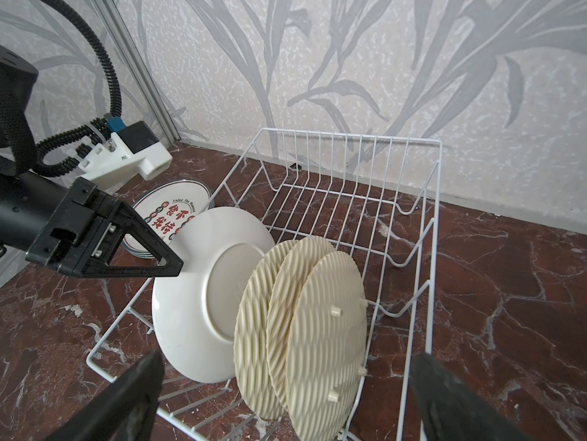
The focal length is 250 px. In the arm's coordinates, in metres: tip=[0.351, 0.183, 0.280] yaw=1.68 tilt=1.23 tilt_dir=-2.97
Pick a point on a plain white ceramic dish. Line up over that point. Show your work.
Plain white ceramic dish: pixel (222, 243)
Spot straight below the gripper: (321, 429)
Error right in the picture ~ -0.098 m
Error up in the picture ~ 0.159 m
Picture right, in the arm's axes = (cos(yaw), sin(yaw)) = (cos(1.68), sin(1.68)) = (-0.109, 0.994)
Picture up, in the arm's axes = (-sin(yaw), cos(yaw)) = (-0.994, -0.109)
Move = error right * picture right + error up * picture up = -0.098 * (-0.109, 0.994) + 0.159 * (-0.994, -0.109) = (-0.147, -0.115) m
Goal = tip + move = (0.351, 0.183) + (-0.147, -0.115) = (0.204, 0.068) m
Length of the move = sqrt((-0.147)**2 + (-0.115)**2) = 0.187 m
Lined up already (within 0.02 m)? 0.187 >= 0.02, so no
